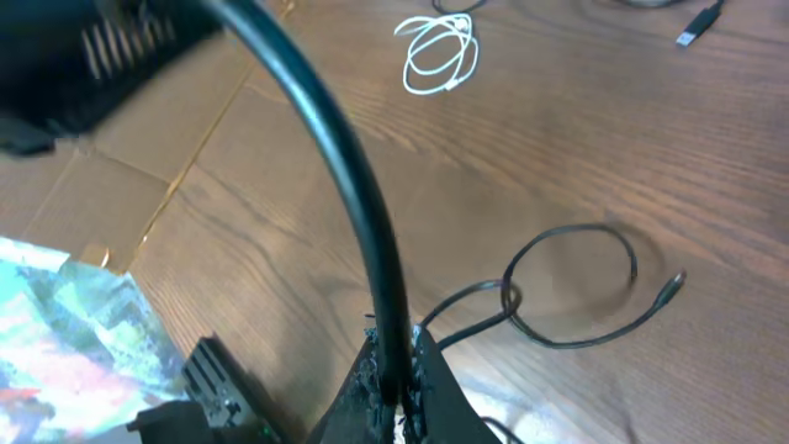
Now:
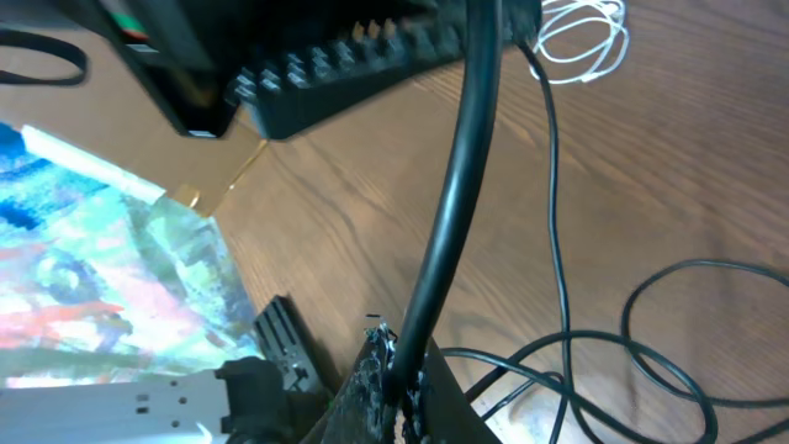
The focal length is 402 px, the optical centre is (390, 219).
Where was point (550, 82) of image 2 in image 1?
[422, 92]
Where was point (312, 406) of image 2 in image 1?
[245, 437]
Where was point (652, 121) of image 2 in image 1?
[505, 115]
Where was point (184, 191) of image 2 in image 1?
[91, 252]
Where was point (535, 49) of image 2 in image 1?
[406, 65]
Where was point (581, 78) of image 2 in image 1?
[445, 86]
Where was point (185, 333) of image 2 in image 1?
[119, 402]
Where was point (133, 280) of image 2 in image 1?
[47, 357]
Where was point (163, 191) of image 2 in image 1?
[67, 256]
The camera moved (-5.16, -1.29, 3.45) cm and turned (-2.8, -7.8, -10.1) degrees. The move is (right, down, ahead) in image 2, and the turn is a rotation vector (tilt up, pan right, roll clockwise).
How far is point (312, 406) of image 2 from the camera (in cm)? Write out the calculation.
In image 1: (245, 437)
Lens distortion: small
Corrected for the turn = (245, 437) rotated by (2.8, 7.8, 10.1) degrees = (275, 382)
Shift in x = 275 − 312 = -37 px
Pixels from centre = 275 − 390 = -115 px
Depth = (focal length × move right − pixels from centre × move ahead) / shift = (402 × (-5.16) − (-115) × 3.45) / (-37) = (-2074.32 − (-396.75)) / (-37) = -1677.57 / (-37) = 45.3 cm
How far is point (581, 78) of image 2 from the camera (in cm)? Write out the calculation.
In image 1: (445, 86)
Lens distortion: small
Corrected for the turn = (445, 86) rotated by (2.8, 7.8, 10.1) degrees = (529, 76)
Shift in x = 529 − 581 = -52 px
Pixels from centre = 529 − 390 = 139 px
Depth = (focal length × move right − pixels from centre × move ahead) / shift = (402 × (-5.16) − 139 × 3.45) / (-52) = (-2074.32 − 479.55) / (-52) = -2553.87 / (-52) = 49.1 cm
